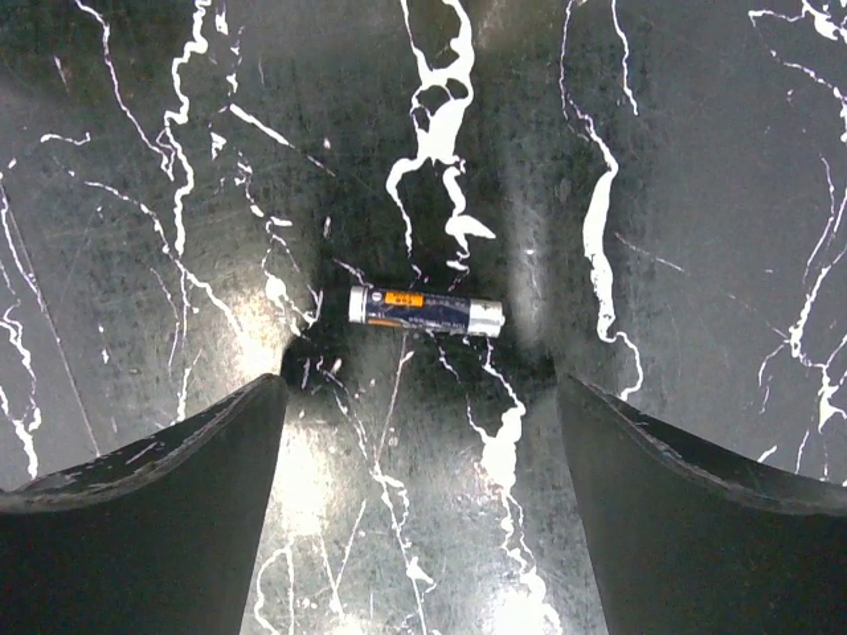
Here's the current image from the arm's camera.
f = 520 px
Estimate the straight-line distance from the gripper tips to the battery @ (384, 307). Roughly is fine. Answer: 3 centimeters.
